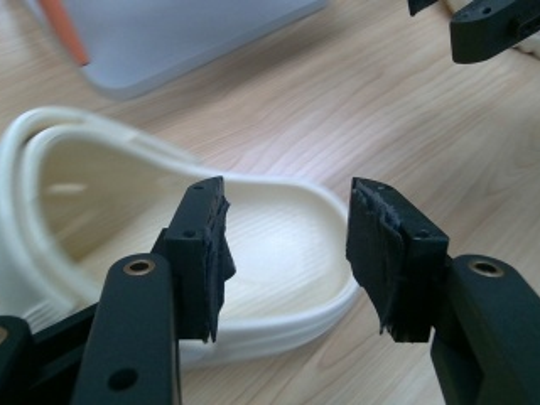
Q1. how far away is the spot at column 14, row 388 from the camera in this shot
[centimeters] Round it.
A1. Approx. 5 centimeters

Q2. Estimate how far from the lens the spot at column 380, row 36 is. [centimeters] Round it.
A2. Approx. 34 centimeters

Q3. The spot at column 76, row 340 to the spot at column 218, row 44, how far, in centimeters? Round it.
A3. Approx. 26 centimeters

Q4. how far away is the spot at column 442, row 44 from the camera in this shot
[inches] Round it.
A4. Approx. 14 inches

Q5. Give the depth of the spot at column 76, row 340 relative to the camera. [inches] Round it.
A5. Approx. 3 inches

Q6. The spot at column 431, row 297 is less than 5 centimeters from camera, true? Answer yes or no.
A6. No

